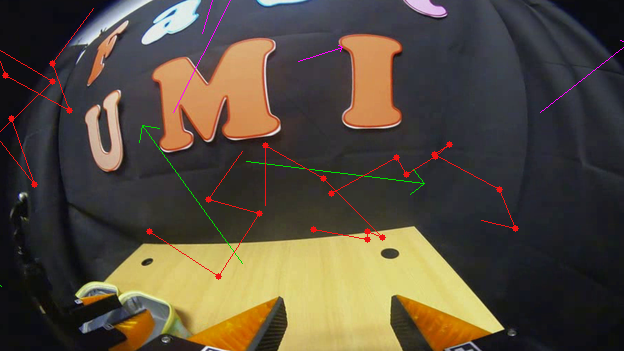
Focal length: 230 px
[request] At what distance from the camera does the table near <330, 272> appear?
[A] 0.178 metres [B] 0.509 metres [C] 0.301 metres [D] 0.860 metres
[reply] B
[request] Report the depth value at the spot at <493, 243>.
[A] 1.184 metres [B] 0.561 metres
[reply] B
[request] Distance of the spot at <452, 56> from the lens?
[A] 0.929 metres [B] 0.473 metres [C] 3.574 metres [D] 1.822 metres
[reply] B
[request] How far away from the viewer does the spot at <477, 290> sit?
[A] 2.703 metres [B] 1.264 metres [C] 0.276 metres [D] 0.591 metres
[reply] D
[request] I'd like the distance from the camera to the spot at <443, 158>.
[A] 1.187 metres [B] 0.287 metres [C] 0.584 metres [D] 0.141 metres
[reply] C
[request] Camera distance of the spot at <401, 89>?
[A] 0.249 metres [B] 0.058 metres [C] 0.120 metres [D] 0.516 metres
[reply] D
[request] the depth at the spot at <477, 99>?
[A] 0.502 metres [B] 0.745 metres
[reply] A
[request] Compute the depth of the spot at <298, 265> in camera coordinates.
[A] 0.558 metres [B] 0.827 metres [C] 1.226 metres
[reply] A
